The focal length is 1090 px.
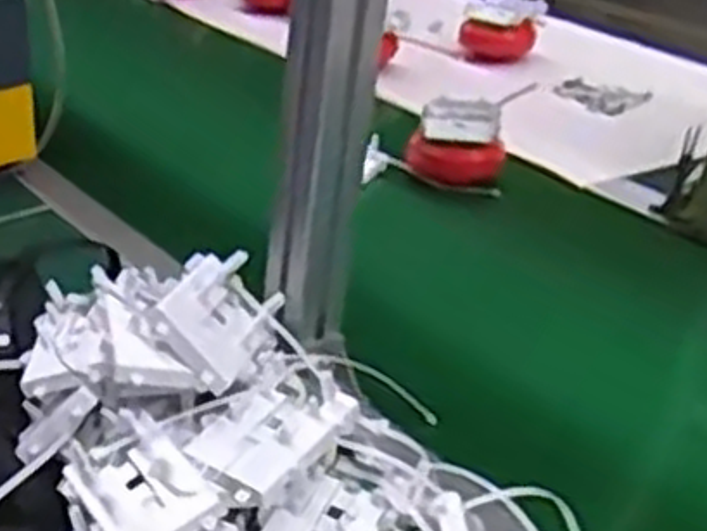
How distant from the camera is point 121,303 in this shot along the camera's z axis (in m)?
0.638

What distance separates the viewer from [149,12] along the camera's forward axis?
5.183ft

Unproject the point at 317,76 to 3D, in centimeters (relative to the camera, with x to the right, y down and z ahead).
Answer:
(-2.5, -10.8, 67.3)

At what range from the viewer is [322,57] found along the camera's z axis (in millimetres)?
670

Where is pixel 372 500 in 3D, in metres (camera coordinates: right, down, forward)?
(0.010, 0.124, 0.591)

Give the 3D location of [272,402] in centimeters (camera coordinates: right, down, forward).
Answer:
(-4.4, 7.4, 60.7)

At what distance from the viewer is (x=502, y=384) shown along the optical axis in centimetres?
112.7

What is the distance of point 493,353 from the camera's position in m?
1.121

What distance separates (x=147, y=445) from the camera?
0.578 metres

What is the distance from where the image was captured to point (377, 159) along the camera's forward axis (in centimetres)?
111.6

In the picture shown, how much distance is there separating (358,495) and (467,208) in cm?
53.1

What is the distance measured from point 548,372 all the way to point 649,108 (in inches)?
12.62

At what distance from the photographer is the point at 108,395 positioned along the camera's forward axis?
613mm

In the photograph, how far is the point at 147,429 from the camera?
0.584 meters

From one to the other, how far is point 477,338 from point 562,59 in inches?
15.92
